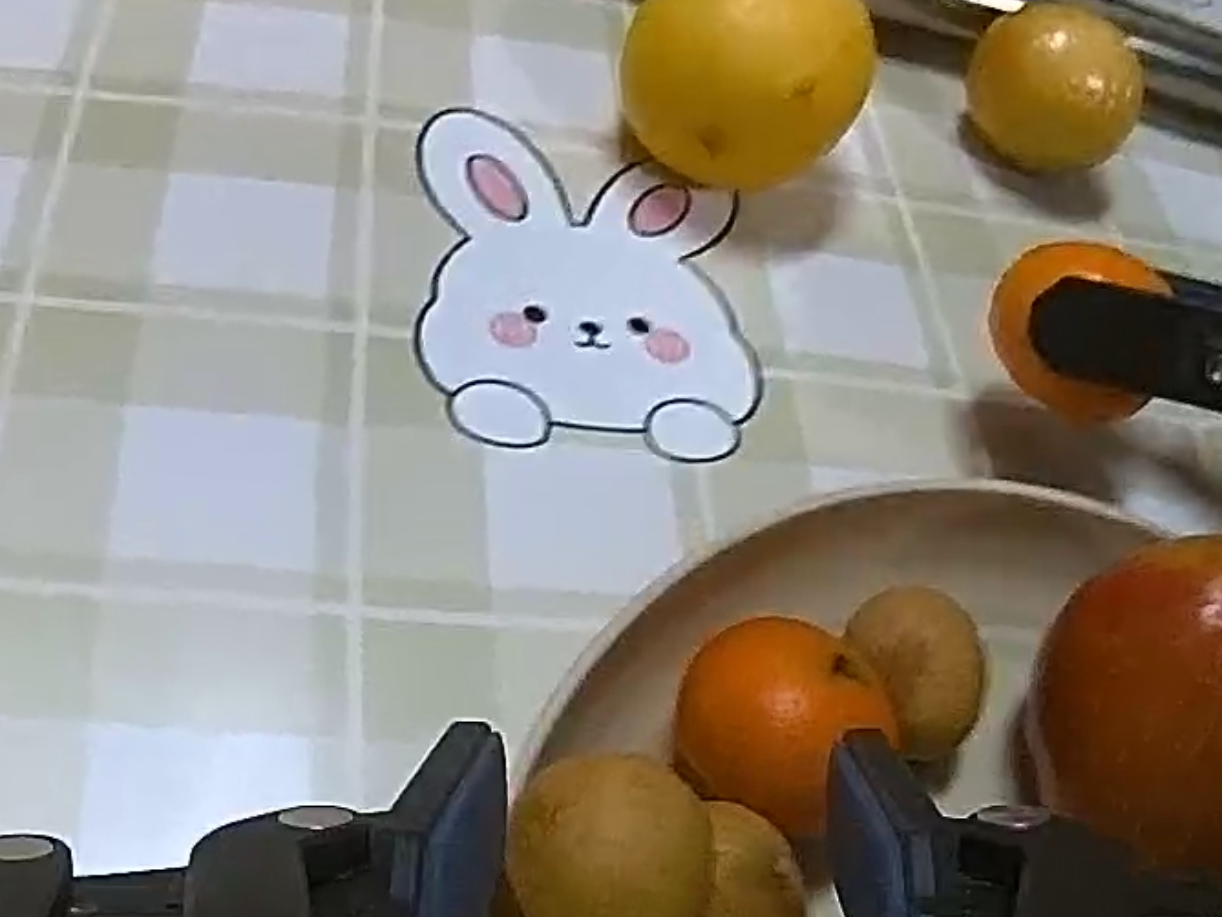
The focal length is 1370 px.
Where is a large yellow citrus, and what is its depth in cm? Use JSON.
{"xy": [751, 59], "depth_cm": 27.4}
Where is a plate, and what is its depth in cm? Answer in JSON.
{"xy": [1005, 554], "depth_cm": 23.7}
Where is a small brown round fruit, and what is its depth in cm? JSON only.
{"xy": [609, 859], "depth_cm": 15.3}
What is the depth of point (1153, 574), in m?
0.205
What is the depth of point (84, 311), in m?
0.233
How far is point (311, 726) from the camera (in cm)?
19.9
